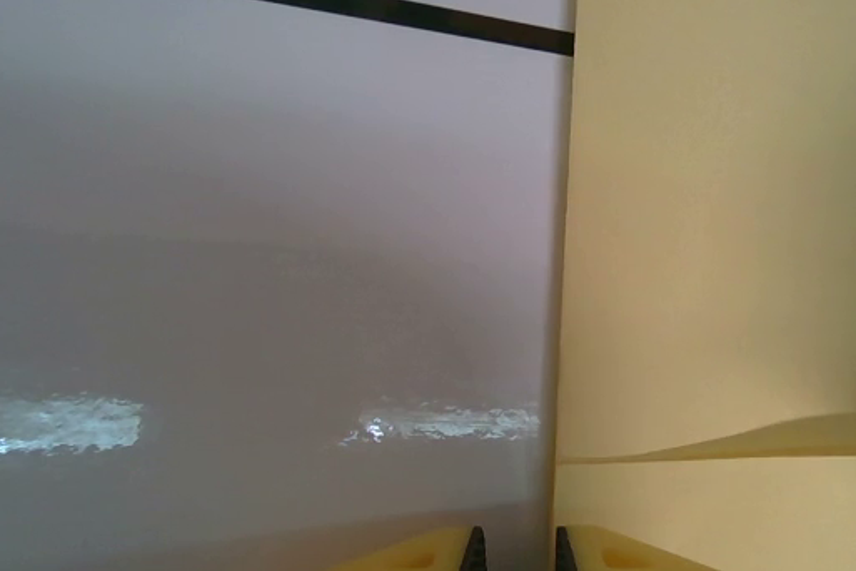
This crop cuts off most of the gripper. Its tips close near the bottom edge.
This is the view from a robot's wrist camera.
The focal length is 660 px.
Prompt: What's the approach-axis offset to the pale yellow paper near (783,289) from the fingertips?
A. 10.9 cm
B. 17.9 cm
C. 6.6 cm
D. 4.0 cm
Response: D.

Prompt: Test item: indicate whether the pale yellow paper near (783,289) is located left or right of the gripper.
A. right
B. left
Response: A.

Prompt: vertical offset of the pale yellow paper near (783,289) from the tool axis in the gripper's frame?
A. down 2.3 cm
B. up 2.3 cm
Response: B.

